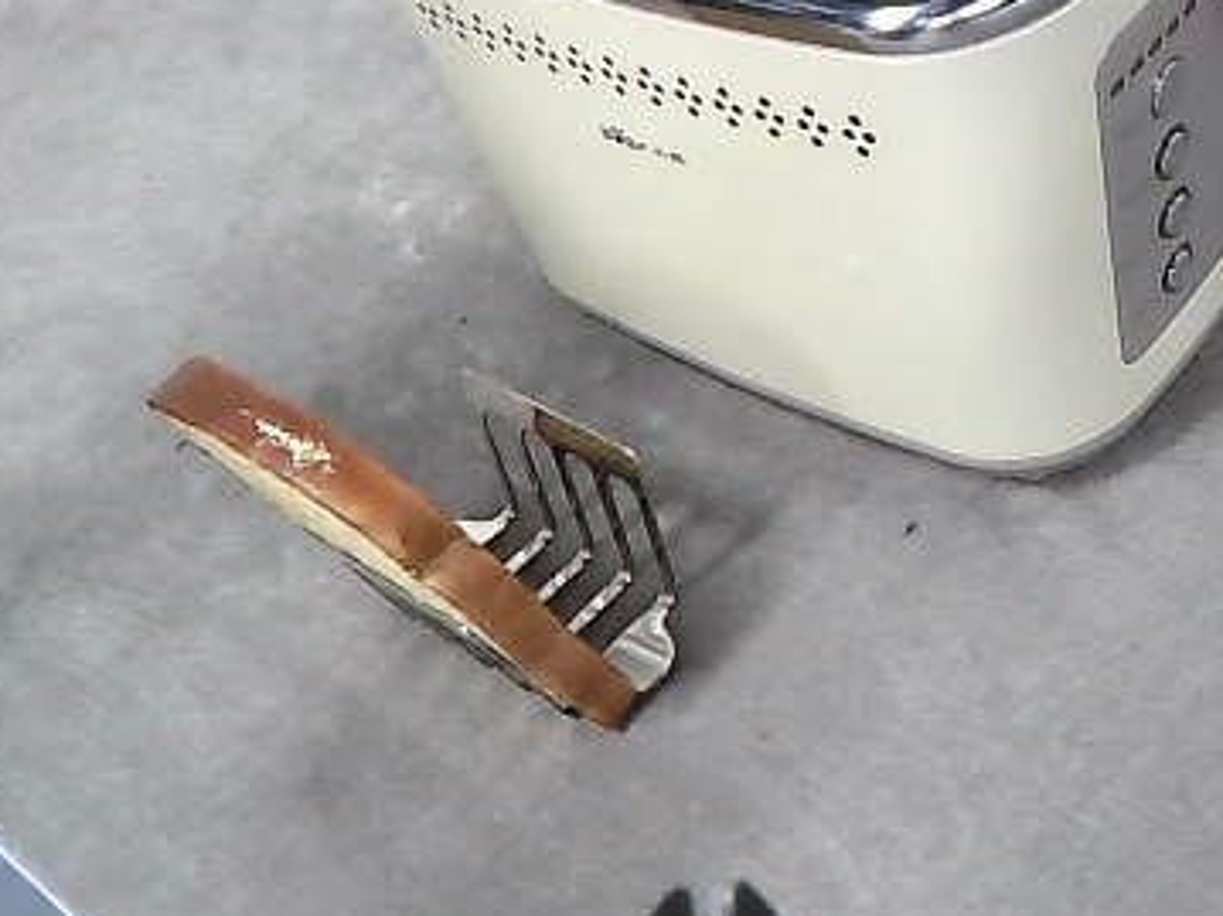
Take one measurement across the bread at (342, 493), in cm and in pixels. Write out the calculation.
Actual span ≈ 16.1 cm
Edges: (177, 368), (627, 710)
Span in pixels = √((627 − 177)² + (710 − 368)²) = 565 px
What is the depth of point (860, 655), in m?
0.466
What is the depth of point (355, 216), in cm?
65.2
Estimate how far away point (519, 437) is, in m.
0.553
